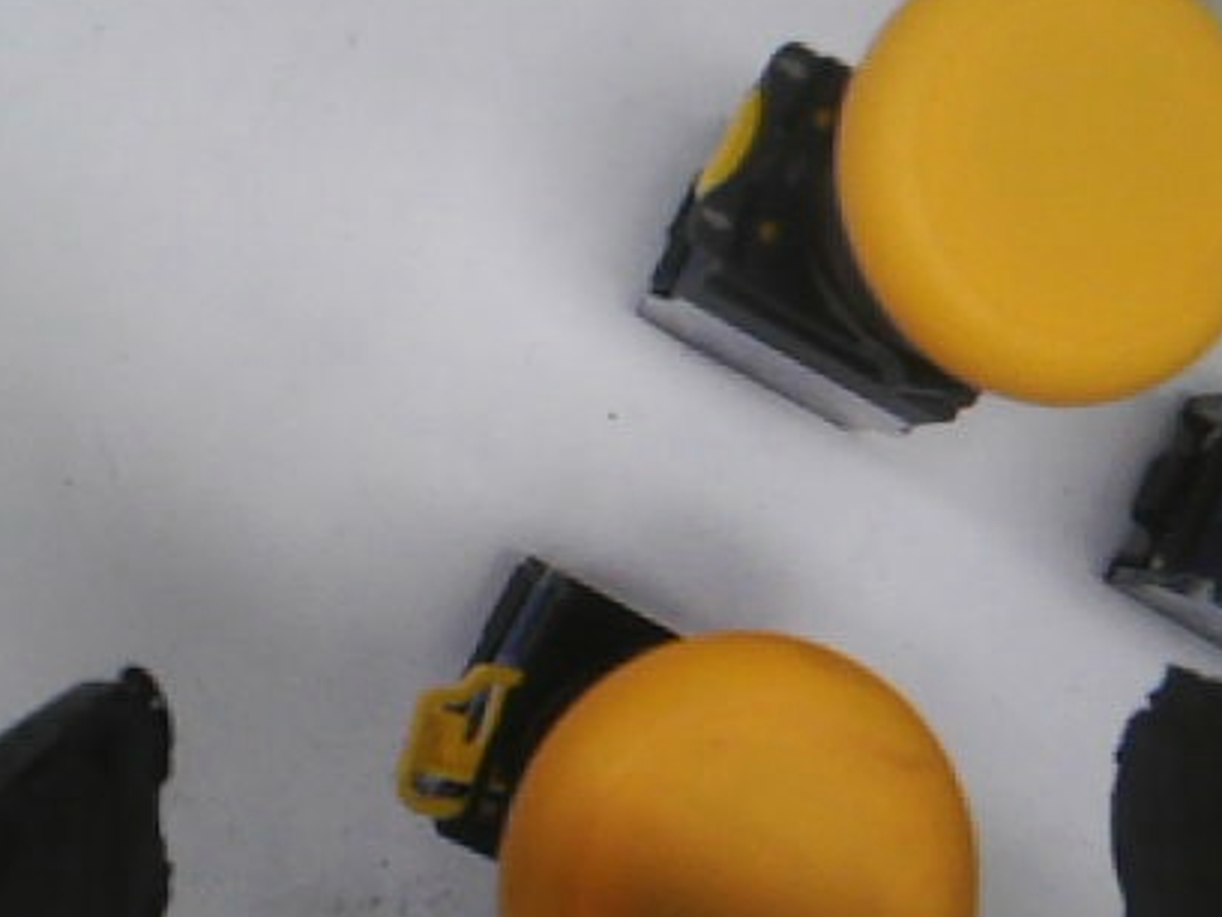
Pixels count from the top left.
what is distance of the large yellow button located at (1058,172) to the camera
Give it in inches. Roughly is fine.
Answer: 5 inches.
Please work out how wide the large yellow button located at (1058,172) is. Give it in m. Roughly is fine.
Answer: 0.04 metres.
